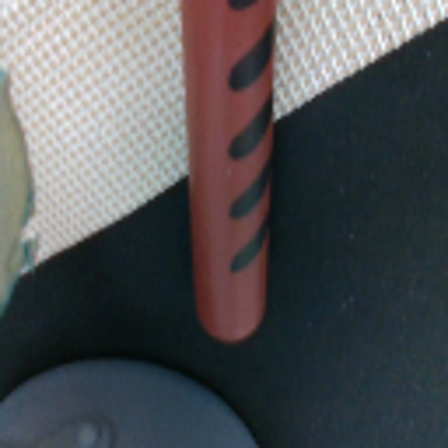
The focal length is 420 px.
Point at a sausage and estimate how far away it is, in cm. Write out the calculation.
Pixel: (229, 176)
Endpoints: (190, 171), (271, 171)
Size in the image = 271 - 190 = 81 px
Real size ~ 1.7 cm
Depth = focal length * real size / size in the image = 420 * 1.7 / 81 = 8.8 cm
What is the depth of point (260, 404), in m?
0.146
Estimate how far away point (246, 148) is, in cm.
8.7
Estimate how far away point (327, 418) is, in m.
0.149
